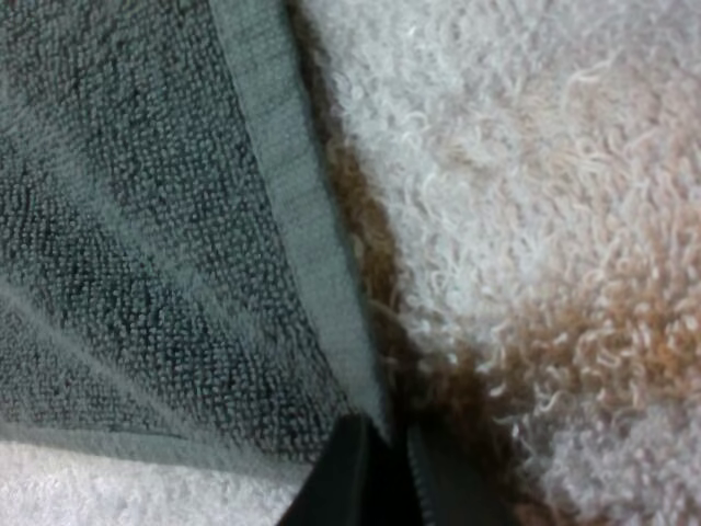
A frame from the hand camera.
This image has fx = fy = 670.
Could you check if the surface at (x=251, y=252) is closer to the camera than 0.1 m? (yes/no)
no
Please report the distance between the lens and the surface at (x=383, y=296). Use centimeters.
11.3 cm
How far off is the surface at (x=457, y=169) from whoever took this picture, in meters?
0.103 m
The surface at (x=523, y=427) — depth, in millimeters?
103 mm
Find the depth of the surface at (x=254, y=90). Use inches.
4.9 in
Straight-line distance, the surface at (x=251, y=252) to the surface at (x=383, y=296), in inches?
1.1 in
